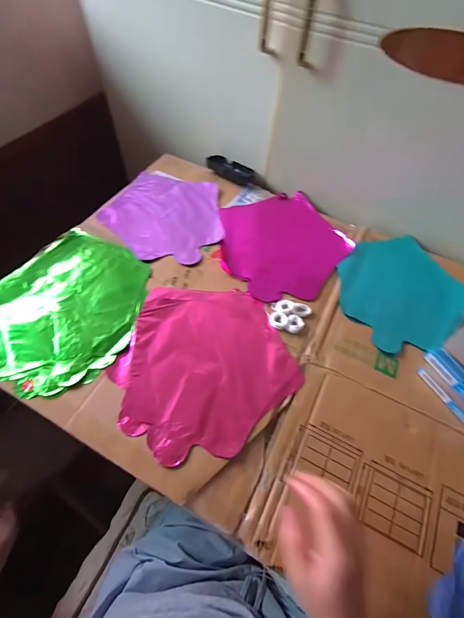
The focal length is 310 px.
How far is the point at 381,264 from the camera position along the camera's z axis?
577 mm

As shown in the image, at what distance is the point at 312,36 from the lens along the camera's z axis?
0.454 m

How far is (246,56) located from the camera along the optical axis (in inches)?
22.92

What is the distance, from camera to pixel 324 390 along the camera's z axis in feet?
1.469

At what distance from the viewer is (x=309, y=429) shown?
0.419 meters

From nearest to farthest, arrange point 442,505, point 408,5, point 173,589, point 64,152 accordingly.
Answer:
point 442,505 < point 173,589 < point 408,5 < point 64,152

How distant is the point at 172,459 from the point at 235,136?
64.5 centimetres

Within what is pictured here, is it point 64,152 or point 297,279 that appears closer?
point 297,279

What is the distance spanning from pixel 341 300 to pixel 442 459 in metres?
0.260

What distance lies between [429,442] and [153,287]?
0.460 m

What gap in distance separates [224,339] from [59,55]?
1072 millimetres

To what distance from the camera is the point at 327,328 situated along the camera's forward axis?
501mm

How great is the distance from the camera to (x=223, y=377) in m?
0.444

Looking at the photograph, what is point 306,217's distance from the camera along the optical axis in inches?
25.09

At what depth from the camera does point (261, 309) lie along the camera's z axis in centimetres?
50.8

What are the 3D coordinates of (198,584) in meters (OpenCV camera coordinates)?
(-0.047, 0.386, 0.437)

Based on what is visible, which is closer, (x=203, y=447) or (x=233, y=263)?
(x=203, y=447)

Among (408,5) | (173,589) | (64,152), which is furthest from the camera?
(64,152)

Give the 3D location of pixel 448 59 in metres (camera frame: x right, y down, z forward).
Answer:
(0.277, -0.320, 0.405)

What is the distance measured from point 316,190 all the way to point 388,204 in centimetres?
14.6

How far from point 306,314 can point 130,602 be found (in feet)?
1.554

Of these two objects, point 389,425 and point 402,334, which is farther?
point 402,334

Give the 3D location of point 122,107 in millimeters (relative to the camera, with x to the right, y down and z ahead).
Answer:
(-282, -519, 807)
